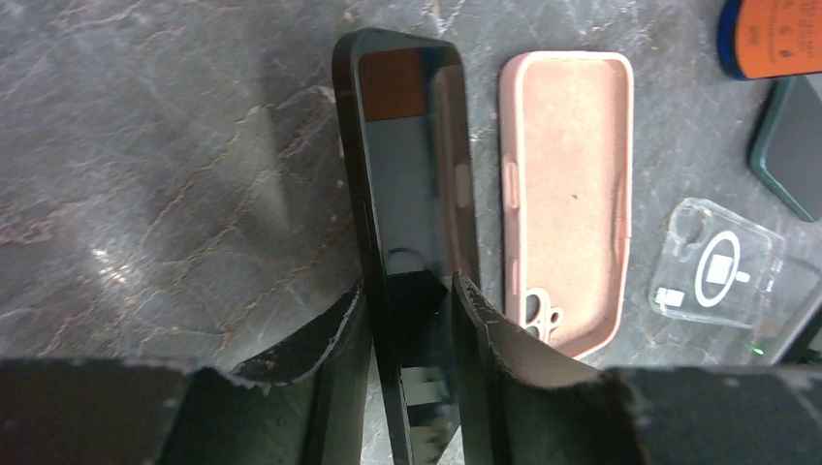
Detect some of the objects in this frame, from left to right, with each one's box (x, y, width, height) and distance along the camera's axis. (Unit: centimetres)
- pink phone case: [500, 51, 133, 307]; 19.5 cm
- clear phone case: [649, 199, 135, 129]; 29.6 cm
- orange and blue container: [717, 0, 105, 80]; 22.7 cm
- dark green smartphone: [749, 76, 73, 146]; 29.6 cm

